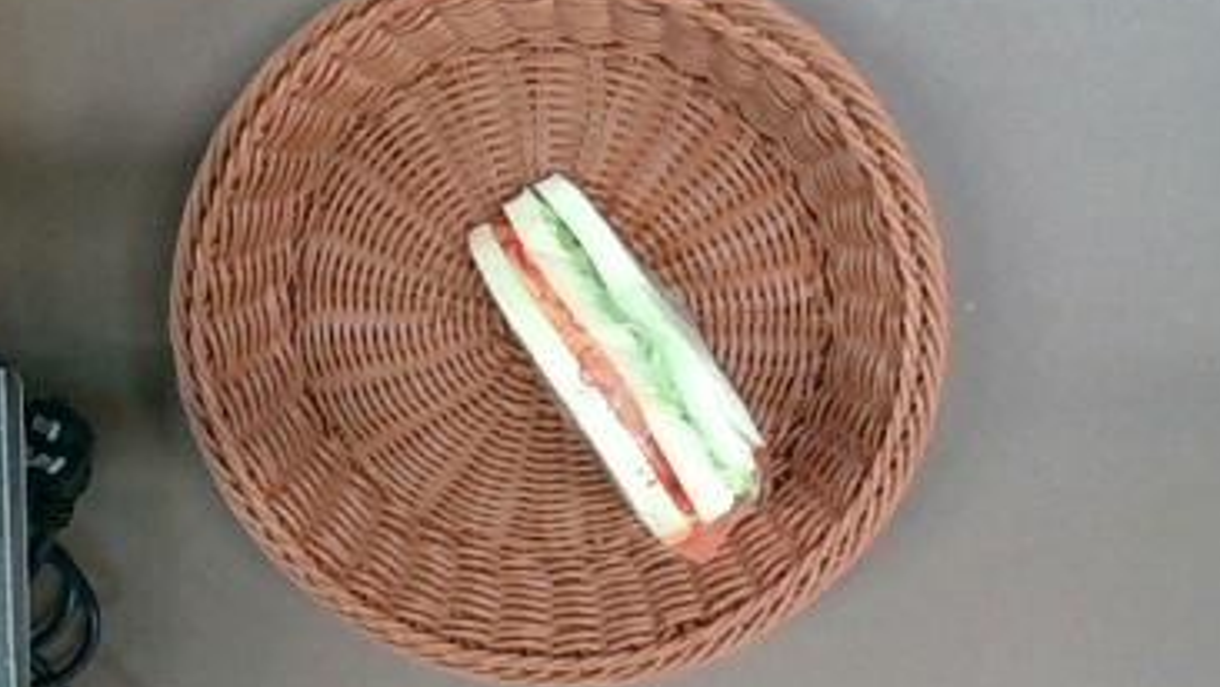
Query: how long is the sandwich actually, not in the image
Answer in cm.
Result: Approx. 14 cm
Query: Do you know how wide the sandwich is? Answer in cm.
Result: Approx. 5 cm
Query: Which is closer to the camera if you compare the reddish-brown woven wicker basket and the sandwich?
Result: The sandwich
